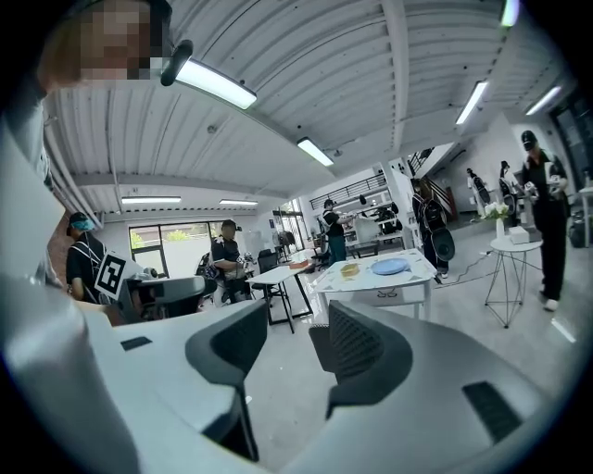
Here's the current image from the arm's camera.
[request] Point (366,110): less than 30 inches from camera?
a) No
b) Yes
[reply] a
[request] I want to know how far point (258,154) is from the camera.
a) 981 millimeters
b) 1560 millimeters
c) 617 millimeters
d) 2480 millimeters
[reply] d
